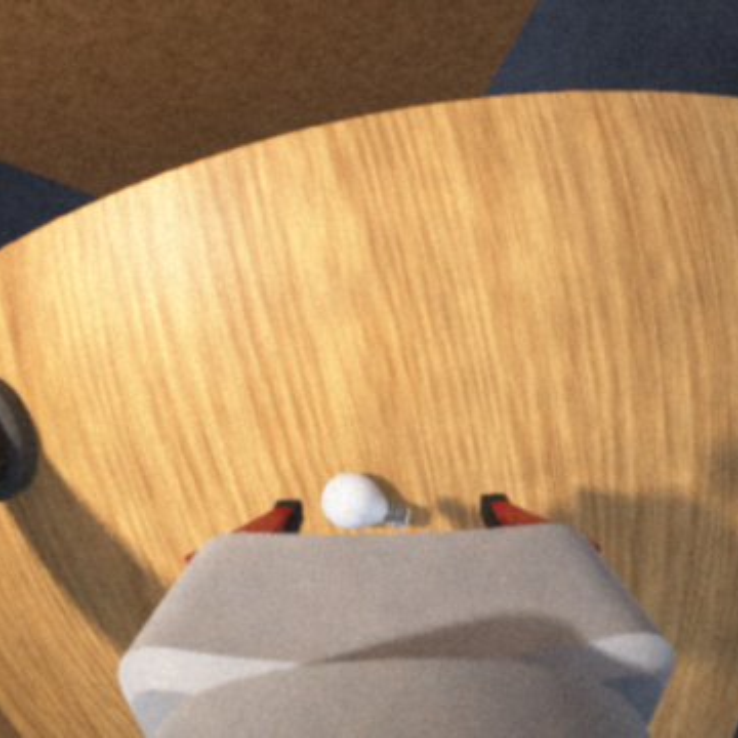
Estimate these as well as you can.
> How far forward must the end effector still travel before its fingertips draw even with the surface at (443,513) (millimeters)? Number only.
98
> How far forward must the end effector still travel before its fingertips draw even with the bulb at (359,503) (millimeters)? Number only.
66
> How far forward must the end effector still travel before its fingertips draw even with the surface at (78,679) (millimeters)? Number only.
84
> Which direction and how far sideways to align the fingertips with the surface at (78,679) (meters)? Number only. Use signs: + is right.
-0.279
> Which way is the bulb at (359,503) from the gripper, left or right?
left
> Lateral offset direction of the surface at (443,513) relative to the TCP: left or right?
right
